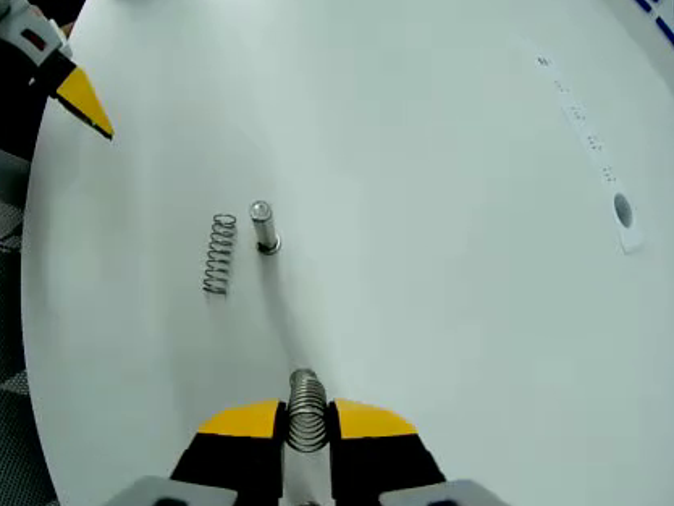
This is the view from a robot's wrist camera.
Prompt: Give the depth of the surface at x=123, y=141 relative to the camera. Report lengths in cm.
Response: 23.2 cm or so.

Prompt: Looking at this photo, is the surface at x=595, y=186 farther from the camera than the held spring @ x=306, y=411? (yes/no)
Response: yes

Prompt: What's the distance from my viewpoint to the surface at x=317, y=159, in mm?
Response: Maybe 247 mm.

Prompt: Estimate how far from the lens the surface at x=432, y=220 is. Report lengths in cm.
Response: I'd estimate 24.4 cm.

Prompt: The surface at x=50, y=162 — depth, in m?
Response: Roughly 0.219 m from the viewpoint.

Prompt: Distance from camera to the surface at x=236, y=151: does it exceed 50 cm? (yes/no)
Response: no

